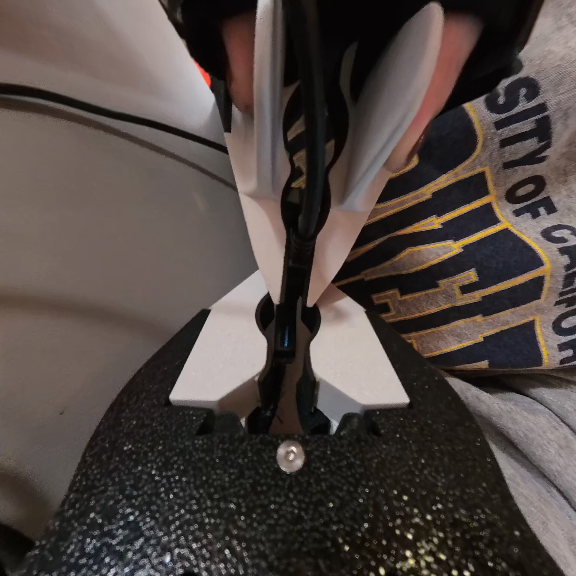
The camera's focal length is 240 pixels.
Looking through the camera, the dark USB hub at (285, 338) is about 10.5 cm away.
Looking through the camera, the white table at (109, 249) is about 11.3 cm away.
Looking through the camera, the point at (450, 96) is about 6.9 cm away.
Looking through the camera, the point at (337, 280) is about 19.8 cm away.
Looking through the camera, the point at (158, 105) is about 16.7 cm away.
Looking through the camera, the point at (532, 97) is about 13.5 cm away.
